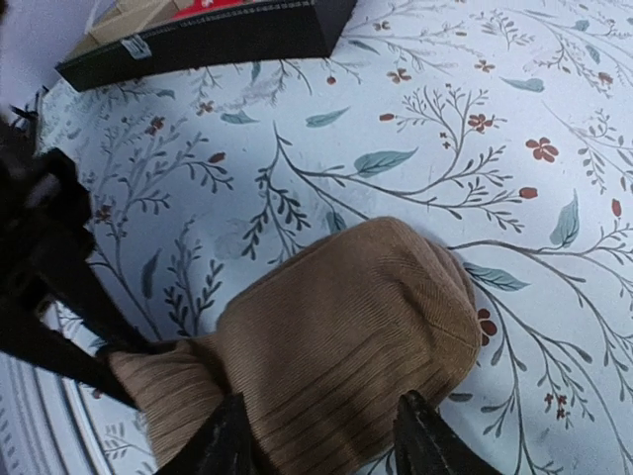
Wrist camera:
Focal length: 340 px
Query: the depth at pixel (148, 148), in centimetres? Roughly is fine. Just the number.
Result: 22
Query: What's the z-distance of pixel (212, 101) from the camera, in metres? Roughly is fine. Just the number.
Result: 0.22
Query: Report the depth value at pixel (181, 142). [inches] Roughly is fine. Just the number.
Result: 8
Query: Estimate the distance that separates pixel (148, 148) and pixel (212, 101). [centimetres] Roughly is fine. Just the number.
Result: 6
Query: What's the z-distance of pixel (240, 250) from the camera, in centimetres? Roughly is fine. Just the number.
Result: 16
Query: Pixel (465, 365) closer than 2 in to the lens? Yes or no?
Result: No
